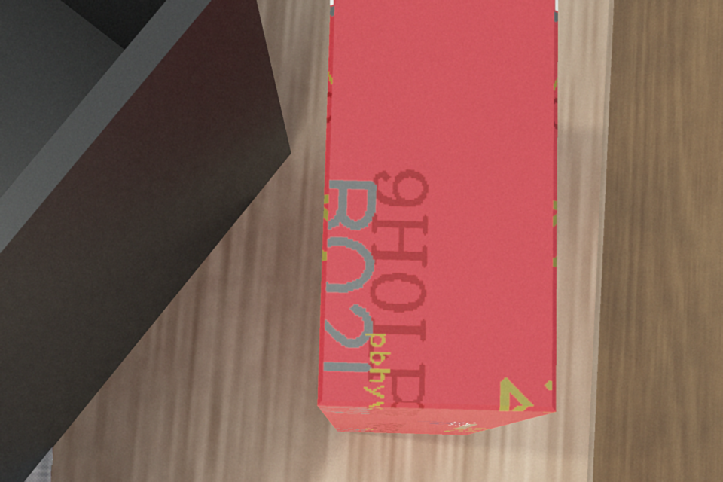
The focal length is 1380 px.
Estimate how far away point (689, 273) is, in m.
1.099
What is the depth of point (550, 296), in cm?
22.7
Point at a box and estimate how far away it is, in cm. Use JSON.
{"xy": [440, 215], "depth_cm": 22.9}
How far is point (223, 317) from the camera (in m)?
0.424
